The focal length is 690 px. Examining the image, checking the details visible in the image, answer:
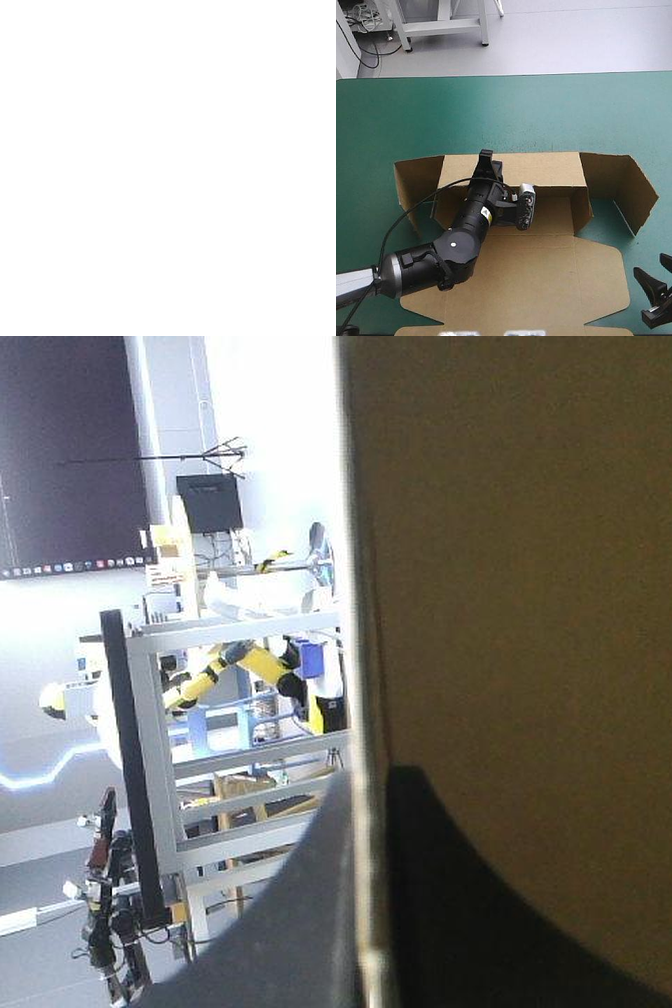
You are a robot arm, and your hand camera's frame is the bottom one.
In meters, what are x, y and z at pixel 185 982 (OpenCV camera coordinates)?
(-0.013, 0.028, 0.065)

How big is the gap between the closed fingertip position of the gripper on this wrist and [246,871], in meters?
2.04

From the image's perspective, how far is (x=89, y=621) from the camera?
5442 mm

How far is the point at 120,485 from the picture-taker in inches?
214.51

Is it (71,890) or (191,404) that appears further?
(191,404)

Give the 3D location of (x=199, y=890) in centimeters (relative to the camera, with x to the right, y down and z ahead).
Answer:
(-37.8, 61.0, 200.1)

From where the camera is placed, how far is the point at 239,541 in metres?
5.18

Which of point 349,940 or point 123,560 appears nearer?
point 349,940

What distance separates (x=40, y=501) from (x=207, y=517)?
1291 mm

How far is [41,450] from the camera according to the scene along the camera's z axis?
5386mm

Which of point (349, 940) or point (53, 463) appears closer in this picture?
point (349, 940)

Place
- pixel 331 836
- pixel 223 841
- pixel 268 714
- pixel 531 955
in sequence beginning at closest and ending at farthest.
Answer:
pixel 531 955 < pixel 331 836 < pixel 223 841 < pixel 268 714

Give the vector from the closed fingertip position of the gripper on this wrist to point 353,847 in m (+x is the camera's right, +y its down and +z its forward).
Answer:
(-0.006, -0.003, -0.030)

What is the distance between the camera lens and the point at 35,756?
213.14 inches

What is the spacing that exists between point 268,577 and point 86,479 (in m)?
2.12

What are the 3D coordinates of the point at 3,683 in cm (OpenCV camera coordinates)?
(-247.8, 8.2, 537.7)

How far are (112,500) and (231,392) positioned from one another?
1.27m

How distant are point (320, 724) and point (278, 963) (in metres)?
3.02

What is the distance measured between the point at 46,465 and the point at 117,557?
0.87 metres

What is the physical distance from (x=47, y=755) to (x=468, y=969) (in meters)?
5.81

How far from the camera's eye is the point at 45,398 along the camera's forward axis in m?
5.37

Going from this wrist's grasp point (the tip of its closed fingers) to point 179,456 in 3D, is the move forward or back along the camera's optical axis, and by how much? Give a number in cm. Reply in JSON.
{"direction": "forward", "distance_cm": 530.6}

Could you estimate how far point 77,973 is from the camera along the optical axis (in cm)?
389.6

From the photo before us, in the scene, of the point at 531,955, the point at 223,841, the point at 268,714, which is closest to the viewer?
the point at 531,955

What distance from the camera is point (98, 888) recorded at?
208.2 centimetres

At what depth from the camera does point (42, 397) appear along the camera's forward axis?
5.37 meters

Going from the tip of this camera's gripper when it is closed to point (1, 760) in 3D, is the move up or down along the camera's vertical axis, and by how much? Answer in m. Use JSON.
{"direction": "down", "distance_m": 0.631}
